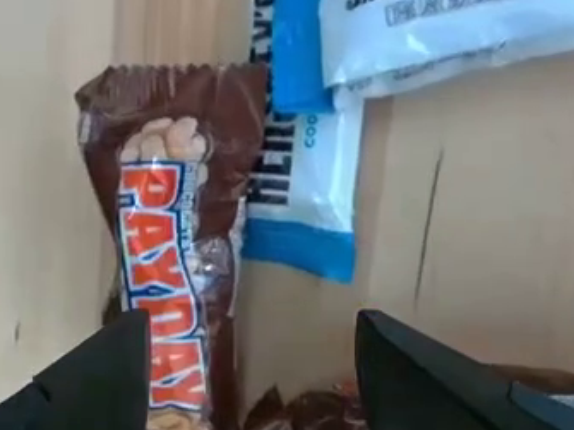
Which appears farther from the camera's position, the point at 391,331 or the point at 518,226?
the point at 518,226

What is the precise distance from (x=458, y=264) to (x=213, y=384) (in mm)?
62

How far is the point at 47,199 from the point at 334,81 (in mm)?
92

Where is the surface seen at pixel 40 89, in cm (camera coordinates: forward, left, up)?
(15.5, 7.1, 3.6)

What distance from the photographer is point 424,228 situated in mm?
133

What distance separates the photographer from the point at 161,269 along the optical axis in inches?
4.61

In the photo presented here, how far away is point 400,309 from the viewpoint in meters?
0.134

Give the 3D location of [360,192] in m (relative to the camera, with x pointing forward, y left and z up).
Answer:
(0.136, -0.017, 0.005)

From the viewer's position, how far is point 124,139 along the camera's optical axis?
4.61 inches

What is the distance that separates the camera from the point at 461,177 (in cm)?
13.2

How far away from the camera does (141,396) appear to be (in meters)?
0.091

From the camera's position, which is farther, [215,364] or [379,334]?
[215,364]

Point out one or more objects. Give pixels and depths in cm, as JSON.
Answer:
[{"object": "brown bar", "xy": [167, 283], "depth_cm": 11.8}]

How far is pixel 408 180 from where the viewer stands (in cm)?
13.4

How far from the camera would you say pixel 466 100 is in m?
0.132

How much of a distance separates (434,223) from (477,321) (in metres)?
0.024

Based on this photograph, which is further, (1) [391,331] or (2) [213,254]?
(2) [213,254]

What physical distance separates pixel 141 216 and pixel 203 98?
28mm
